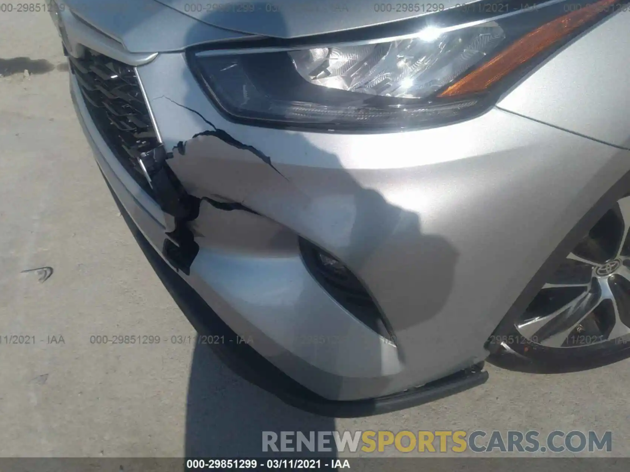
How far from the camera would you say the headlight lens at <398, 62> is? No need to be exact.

141cm

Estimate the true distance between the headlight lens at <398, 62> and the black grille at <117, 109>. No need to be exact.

61cm

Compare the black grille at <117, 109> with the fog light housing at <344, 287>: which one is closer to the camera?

the fog light housing

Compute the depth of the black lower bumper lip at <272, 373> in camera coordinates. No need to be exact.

164cm

